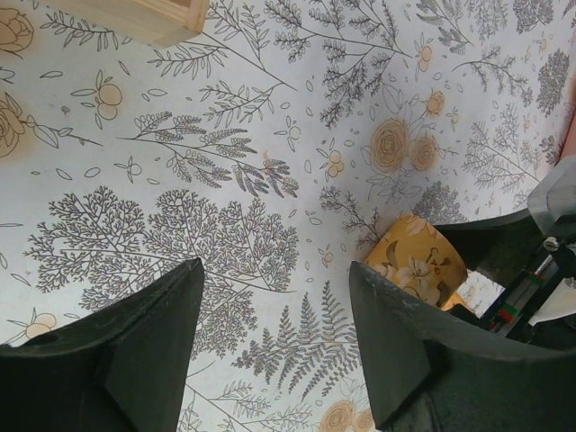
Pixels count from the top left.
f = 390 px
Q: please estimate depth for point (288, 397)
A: 296 mm
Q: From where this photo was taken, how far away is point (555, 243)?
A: 173 mm
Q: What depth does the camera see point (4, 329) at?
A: 178 mm
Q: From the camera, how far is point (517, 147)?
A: 385 mm
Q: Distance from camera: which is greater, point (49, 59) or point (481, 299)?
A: Point (481, 299)
